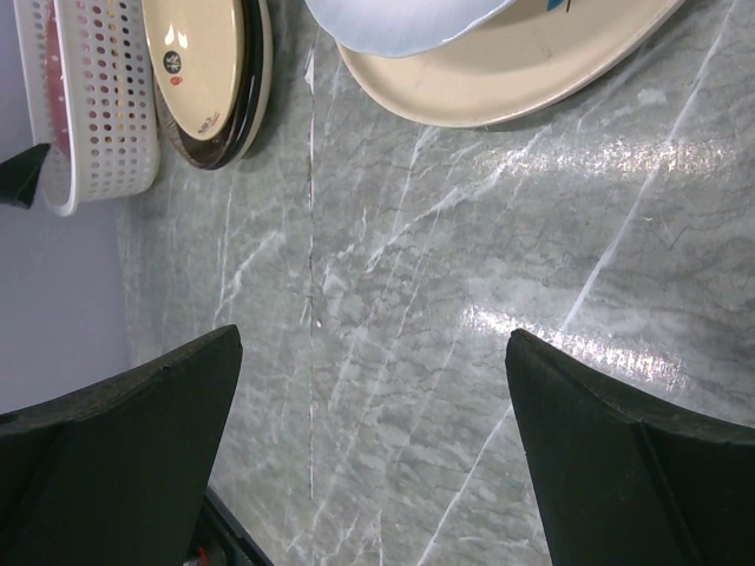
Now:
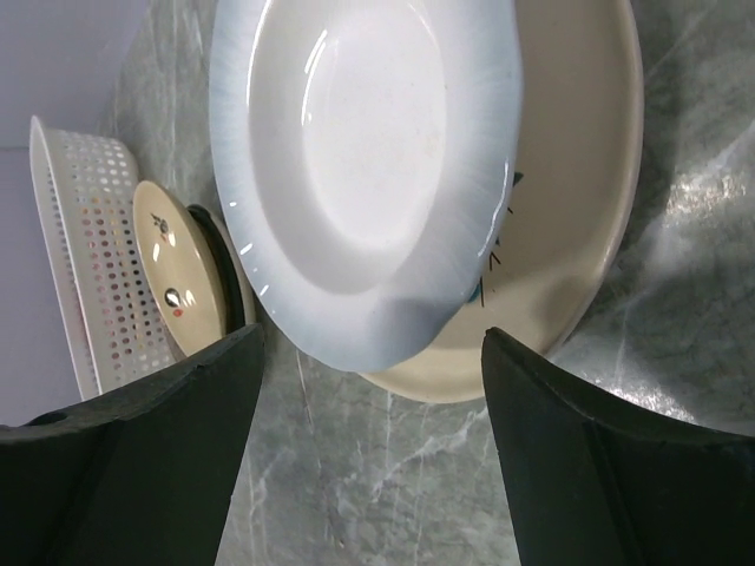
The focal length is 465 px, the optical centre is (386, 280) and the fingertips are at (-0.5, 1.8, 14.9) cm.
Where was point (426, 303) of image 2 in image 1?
out of view
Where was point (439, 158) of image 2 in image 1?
out of view
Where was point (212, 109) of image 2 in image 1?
out of view
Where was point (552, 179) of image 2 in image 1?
out of view
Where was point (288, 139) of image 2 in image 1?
out of view
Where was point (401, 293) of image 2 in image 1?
out of view
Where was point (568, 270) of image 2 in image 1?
out of view
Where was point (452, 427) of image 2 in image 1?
[483, 172]
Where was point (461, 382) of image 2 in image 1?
[519, 101]
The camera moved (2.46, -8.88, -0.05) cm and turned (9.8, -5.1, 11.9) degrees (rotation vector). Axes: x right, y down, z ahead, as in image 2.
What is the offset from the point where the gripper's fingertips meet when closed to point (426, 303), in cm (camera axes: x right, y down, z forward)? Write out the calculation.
In image 1: out of view, so can't triangulate
Depth by eye: about 14.1 cm
Right of the camera = (x - centre x) * depth / focal length = (426 - 386) * 14.1 / 465 = 1.2 cm
Down from the camera = (y - centre y) * depth / focal length = (303 - 280) * 14.1 / 465 = 0.7 cm
From the fingertips = (right, down, depth) - fingertips = (1.2, 0.7, 14.1) - (-0.5, 1.8, 14.9) = (1.7, -1.1, -0.8) cm
Is that point where the fingertips would close? maybe
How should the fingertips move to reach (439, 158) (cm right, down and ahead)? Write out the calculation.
In image 1: out of view, so can't triangulate
Depth by eye: about 16.1 cm
Right of the camera = (x - centre x) * depth / focal length = (439 - 386) * 16.1 / 465 = 1.8 cm
Down from the camera = (y - centre y) * depth / focal length = (158 - 280) * 16.1 / 465 = -4.2 cm
From the fingertips = (right, down, depth) - fingertips = (1.8, -4.2, 16.1) - (-0.5, 1.8, 14.9) = (2.3, -6.0, 1.2) cm
Is that point where the fingertips would close? no
